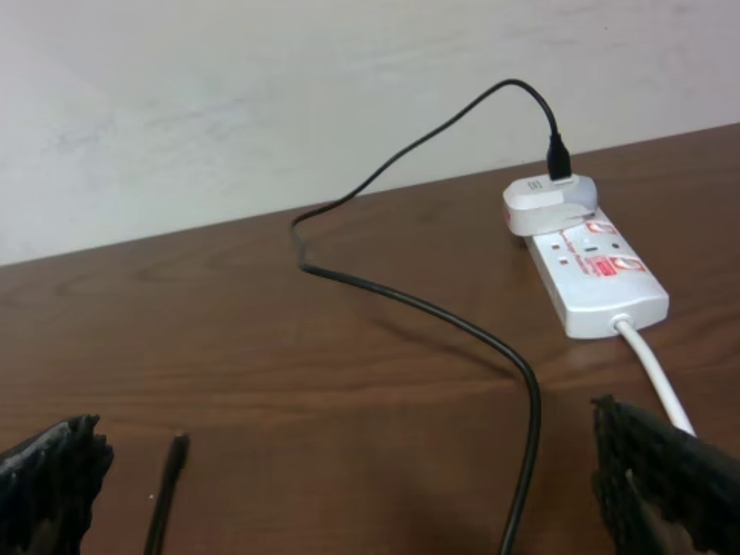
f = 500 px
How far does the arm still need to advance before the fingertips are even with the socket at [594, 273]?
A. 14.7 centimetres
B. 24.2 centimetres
B

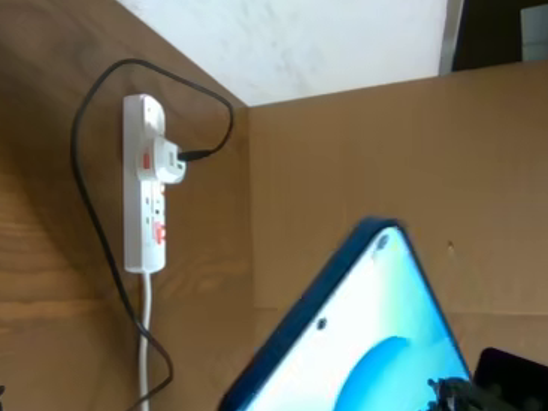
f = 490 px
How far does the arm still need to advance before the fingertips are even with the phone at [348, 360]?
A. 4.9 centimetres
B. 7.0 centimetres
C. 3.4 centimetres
C

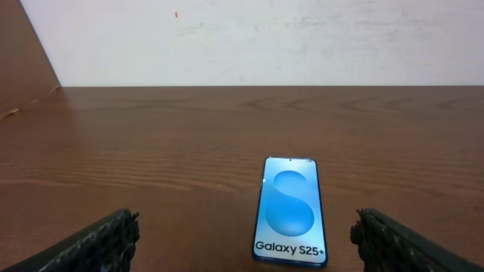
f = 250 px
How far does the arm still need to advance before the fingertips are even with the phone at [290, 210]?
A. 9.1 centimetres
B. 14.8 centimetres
B

